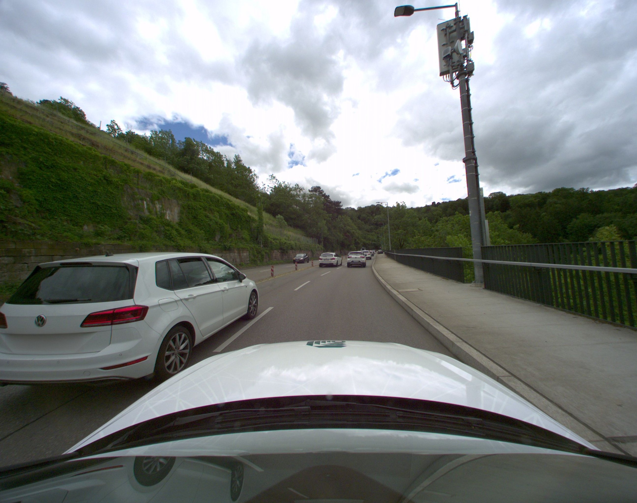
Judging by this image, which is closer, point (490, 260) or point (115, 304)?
point (115, 304)

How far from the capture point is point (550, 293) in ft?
16.2

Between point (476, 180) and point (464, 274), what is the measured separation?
324cm

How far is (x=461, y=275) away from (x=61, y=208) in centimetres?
1799

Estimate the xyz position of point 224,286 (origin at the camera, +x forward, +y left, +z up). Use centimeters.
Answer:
(429, 178, -65)

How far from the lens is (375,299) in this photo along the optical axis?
296 inches

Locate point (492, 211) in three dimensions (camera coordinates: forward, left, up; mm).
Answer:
(29212, -20783, 4731)

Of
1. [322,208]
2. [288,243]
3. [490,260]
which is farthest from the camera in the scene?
[322,208]

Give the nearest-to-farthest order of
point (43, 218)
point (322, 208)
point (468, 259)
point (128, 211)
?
point (468, 259) < point (43, 218) < point (128, 211) < point (322, 208)

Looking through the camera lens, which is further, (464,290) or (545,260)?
(464,290)

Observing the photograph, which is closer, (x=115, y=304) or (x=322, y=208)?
(x=115, y=304)

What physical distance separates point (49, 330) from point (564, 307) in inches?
287

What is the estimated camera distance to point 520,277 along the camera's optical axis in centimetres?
579

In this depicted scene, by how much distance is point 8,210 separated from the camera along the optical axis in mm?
9021

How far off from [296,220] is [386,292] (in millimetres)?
64733

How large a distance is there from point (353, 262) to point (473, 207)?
14.6 metres

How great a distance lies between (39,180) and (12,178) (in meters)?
0.75

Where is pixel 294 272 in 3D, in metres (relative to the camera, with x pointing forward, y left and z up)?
(18.75, 2.24, -1.71)

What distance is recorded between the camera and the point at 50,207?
1102cm

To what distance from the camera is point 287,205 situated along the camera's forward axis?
2569 inches

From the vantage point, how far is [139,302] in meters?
2.48

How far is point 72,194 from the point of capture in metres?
11.8

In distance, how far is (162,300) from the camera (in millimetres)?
2779
